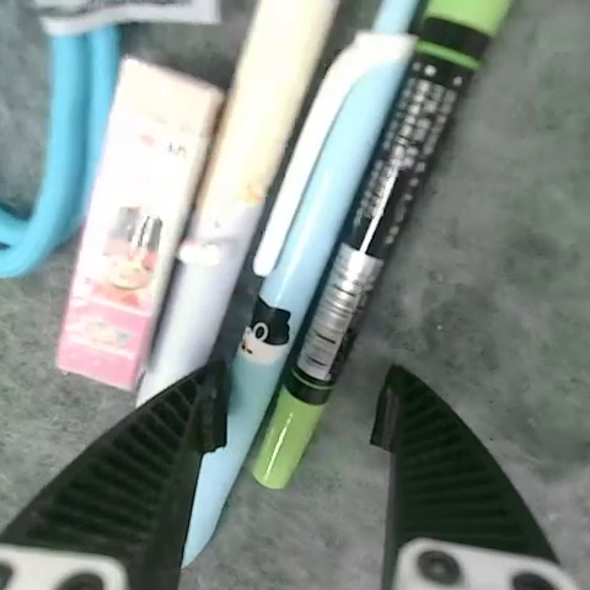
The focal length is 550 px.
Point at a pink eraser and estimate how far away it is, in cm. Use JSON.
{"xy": [130, 277], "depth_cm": 10.1}
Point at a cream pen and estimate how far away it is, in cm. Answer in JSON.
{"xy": [241, 148], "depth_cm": 9.7}
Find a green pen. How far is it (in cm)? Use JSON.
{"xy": [389, 197], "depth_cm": 10.5}
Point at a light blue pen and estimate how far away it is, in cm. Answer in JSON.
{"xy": [296, 277], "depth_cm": 11.1}
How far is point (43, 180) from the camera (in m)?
0.103
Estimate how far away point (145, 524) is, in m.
0.083
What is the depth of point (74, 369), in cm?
10.8
